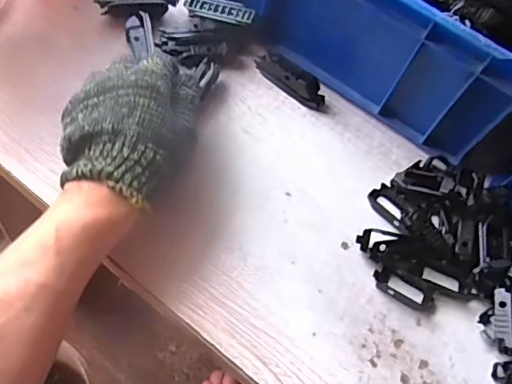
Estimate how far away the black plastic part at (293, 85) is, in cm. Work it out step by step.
Opposite edges: (256, 57), (324, 105)
Real size ≈ 8.0 cm
Size in the image = √((324 − 256)² + (105 − 57)²) = 83 px
Focal length ≈ 510 px
Distance from the camera = focal length × real size / size in the image = 510 × 8.0 / 83 = 49.2 cm
